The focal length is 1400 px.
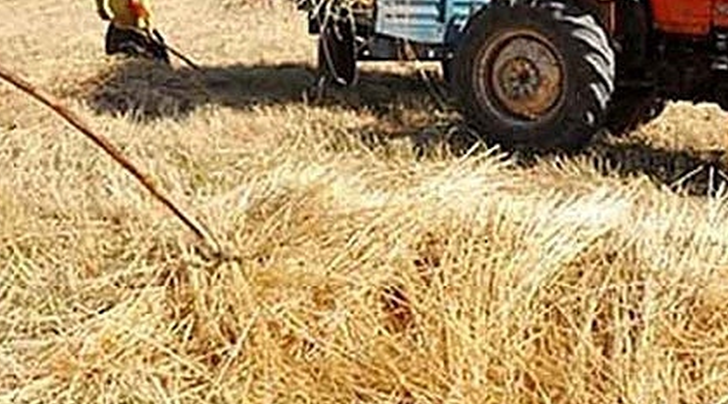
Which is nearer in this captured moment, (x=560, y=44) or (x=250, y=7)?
(x=560, y=44)

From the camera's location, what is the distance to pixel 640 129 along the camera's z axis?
9191 millimetres

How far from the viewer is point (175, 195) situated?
567cm

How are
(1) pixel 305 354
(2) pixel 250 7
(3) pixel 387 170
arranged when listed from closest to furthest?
(1) pixel 305 354, (3) pixel 387 170, (2) pixel 250 7

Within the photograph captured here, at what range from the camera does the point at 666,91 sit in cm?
824

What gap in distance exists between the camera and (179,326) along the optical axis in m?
4.73

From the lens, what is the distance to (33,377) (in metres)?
4.54

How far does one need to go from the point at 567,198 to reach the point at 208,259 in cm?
159

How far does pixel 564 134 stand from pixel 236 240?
3480mm

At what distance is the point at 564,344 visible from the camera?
4.57 metres

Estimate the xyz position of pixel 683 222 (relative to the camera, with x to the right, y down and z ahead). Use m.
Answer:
(1.15, 0.07, 5.13)

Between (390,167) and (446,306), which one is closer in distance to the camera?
(446,306)

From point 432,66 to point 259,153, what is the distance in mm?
3666

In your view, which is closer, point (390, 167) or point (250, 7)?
point (390, 167)

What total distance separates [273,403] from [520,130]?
429 centimetres

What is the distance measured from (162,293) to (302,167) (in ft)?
3.73

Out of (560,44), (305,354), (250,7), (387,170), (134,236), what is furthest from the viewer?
(250,7)

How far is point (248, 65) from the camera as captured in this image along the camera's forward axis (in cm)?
1194

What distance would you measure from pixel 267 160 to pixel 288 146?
1.22 metres

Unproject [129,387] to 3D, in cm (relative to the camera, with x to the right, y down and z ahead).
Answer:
(-74, 58, 439)

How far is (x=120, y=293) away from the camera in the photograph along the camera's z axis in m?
4.98

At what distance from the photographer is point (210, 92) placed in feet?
34.6

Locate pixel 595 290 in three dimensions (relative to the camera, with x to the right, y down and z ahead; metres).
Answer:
(0.77, 0.29, 4.73)
